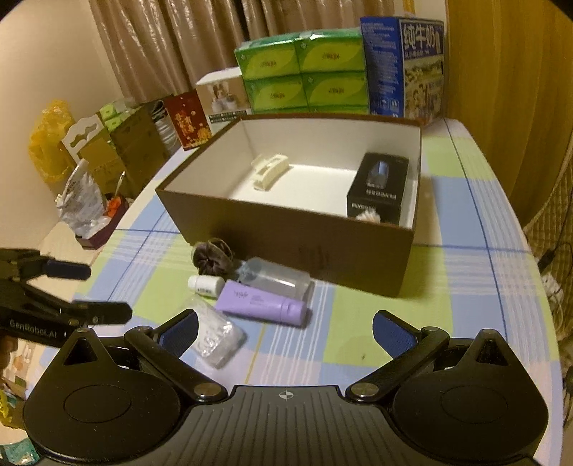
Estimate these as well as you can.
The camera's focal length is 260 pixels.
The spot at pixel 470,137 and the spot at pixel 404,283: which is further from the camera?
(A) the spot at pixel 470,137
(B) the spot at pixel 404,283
(A) the spot at pixel 470,137
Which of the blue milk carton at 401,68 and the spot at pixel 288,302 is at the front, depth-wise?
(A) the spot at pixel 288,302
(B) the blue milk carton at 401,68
(A) the spot at pixel 288,302
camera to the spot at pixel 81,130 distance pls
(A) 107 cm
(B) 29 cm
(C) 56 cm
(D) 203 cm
(A) 107 cm
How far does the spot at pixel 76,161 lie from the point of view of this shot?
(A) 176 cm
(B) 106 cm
(B) 106 cm
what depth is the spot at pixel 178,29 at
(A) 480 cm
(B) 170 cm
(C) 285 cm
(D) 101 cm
(D) 101 cm
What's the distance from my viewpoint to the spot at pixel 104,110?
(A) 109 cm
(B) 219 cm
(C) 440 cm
(A) 109 cm
